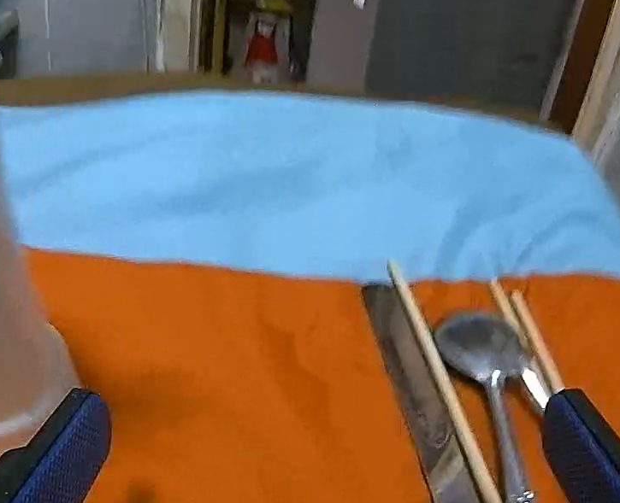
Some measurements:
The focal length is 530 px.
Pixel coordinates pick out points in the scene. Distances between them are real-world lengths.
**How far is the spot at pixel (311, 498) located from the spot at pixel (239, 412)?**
Around 1.7 inches.

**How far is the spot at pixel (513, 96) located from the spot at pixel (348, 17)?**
Around 17.5 inches.

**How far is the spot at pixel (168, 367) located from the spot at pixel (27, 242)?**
Around 3.9 inches.

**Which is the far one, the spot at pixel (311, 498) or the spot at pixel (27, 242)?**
That would be the spot at pixel (27, 242).

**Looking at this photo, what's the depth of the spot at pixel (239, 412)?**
The depth is 7.2 inches.

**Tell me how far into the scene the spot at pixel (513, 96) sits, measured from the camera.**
That's 46.4 inches.

